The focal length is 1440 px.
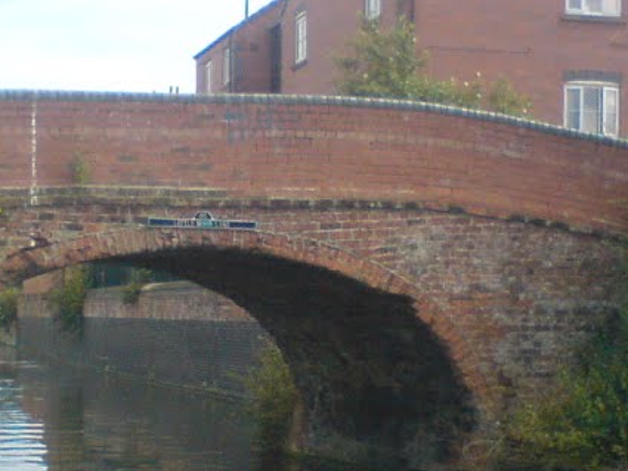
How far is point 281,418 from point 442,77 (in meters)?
7.77

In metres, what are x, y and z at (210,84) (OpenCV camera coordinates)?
(-3.27, -4.74, 45.57)

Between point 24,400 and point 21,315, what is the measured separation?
28.2 m

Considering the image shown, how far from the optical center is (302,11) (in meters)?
34.8

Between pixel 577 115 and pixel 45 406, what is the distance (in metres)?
13.3

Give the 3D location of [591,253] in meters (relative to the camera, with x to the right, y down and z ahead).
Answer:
(3.51, 0.23, 18.48)

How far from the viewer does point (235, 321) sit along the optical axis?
32.2 meters

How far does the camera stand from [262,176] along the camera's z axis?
1665 centimetres

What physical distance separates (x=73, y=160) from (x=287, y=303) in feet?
17.8

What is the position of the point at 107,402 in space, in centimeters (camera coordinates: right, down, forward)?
(-488, 393, 3356)

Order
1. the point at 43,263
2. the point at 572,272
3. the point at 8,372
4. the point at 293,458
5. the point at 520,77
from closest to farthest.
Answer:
1. the point at 43,263
2. the point at 572,272
3. the point at 293,458
4. the point at 520,77
5. the point at 8,372

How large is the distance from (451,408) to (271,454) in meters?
5.93

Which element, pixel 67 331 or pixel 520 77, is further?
pixel 67 331

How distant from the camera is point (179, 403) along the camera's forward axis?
33.1m

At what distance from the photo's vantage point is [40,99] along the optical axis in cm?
1571

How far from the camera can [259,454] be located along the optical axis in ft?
77.5

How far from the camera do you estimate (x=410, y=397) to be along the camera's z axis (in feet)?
64.5

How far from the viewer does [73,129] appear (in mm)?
15796

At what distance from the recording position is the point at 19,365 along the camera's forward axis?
173ft

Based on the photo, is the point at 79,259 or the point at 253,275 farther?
the point at 253,275

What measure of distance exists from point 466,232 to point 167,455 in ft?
24.0

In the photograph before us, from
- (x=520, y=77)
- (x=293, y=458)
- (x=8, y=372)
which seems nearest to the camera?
(x=293, y=458)

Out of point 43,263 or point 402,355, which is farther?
point 402,355
